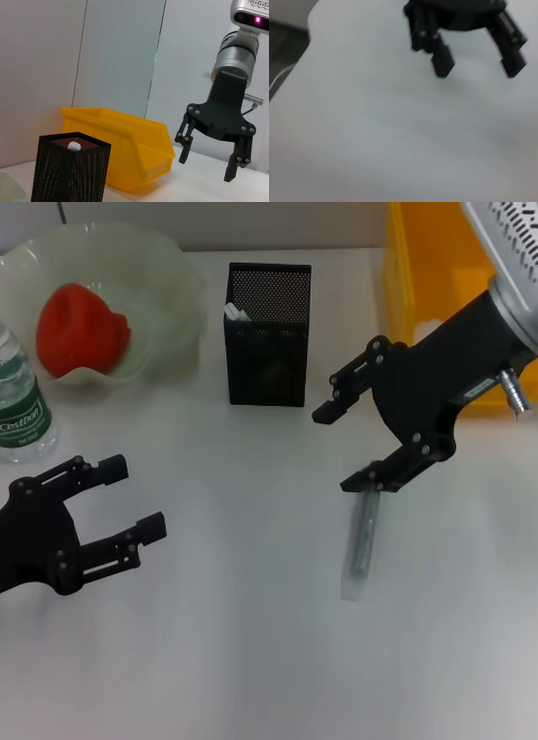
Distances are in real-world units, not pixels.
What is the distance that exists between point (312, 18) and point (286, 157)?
0.195m

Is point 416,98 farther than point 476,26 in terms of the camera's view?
Yes

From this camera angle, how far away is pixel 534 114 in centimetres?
39.9

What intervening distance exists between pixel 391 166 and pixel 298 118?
0.103m

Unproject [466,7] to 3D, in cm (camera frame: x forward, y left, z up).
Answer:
(30.8, -5.4, 8.0)

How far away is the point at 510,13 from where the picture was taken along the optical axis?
20.08 inches

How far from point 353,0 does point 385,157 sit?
24.1 centimetres

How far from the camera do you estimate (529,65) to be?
446mm

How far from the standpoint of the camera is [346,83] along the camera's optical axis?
0.395 meters

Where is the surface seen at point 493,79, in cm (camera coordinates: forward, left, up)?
(42.4, -10.6, 2.5)

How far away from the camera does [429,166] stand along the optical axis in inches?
13.53

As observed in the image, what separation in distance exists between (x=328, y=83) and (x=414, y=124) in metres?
0.103

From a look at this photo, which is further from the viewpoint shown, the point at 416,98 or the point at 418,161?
the point at 416,98

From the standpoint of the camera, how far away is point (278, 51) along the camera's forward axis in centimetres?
142.4

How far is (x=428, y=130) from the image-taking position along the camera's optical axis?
36.9 centimetres

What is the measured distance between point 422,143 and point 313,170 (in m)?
0.104

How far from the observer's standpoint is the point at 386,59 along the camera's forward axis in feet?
1.390

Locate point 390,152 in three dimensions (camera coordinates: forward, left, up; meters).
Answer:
(0.348, 0.013, -0.049)

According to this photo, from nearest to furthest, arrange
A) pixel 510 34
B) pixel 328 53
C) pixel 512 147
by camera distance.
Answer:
pixel 510 34 → pixel 512 147 → pixel 328 53

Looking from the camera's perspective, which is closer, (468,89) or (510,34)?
(510,34)

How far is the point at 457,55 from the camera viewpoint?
44.3 cm

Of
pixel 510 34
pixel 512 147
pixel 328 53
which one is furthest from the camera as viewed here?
pixel 328 53

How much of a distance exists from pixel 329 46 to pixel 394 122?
128 millimetres
